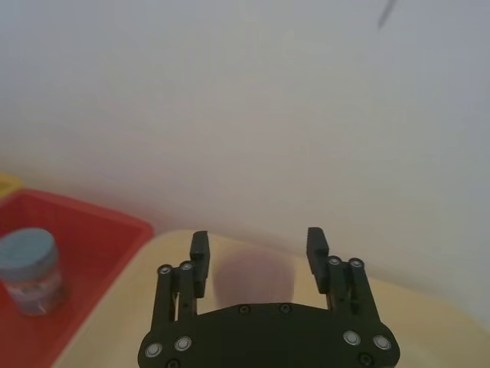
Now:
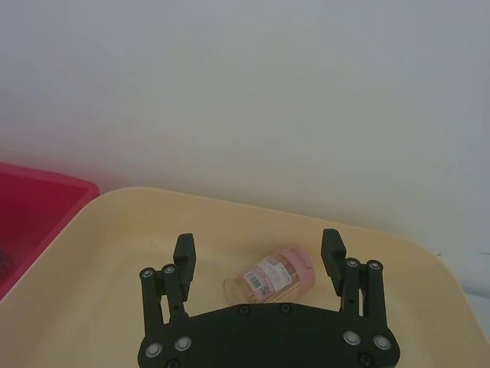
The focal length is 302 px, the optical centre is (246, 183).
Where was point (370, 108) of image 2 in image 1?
[421, 177]
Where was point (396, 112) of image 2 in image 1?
[448, 183]
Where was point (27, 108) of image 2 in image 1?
[94, 149]
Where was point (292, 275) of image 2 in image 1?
hidden
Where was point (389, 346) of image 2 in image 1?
on the gripper
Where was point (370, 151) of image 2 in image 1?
[418, 216]
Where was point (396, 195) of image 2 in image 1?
[442, 260]
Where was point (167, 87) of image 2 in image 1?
[226, 142]
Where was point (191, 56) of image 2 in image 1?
[254, 118]
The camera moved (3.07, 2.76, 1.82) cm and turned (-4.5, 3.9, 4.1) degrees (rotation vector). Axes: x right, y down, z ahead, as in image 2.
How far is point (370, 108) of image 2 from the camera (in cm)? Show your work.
In image 1: (421, 177)
Lens distortion: small
Without the rotation = (421, 177) rotated by (4.5, -3.9, -4.1) degrees = (394, 142)
Shift in y = 142 - 108 = 34 px
Pixels from centre = 142 - 183 = -41 px
Depth = (focal length * move down - pixels from centre * move ahead) / shift = (302 * 2.76 - (-41) * 1.82) / 34 = (833.52 - (-74.62)) / 34 = 908.14 / 34 = 26.7 cm
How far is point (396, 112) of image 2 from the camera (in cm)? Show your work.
In image 1: (448, 183)
Lens distortion: small
Without the rotation = (448, 183) rotated by (4.5, -3.9, -4.1) degrees = (419, 147)
Shift in y = 147 - 112 = 35 px
Pixels from centre = 147 - 183 = -36 px
Depth = (focal length * move down - pixels from centre * move ahead) / shift = (302 * 2.76 - (-36) * 1.82) / 35 = (833.52 - (-65.52)) / 35 = 899.04 / 35 = 25.7 cm
